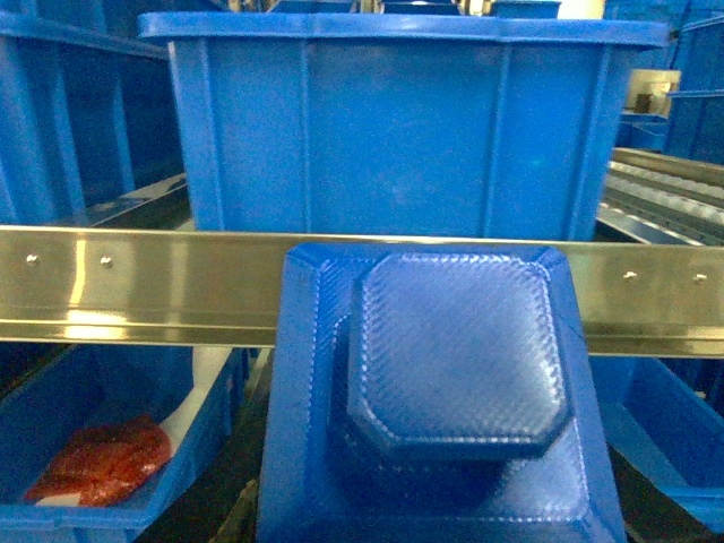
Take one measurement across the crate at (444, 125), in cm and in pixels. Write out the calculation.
Real size ≈ 30.7 cm
Edges: (178, 118), (615, 130)
Size in the image = √((615 − 178)² + (130 − 118)²) = 437 px
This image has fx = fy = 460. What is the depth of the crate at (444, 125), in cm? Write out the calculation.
Distance = focal length × real size ÷ size in the image = 460 × 30.7 ÷ 437 = 32.3 cm
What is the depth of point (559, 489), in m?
0.060
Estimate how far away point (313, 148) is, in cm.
32.0
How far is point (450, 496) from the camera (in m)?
0.062
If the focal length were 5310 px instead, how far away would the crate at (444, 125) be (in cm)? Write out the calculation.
Distance = focal length × real size ÷ size in the image = 5310 × 30.7 ÷ 437 = 373.0 cm
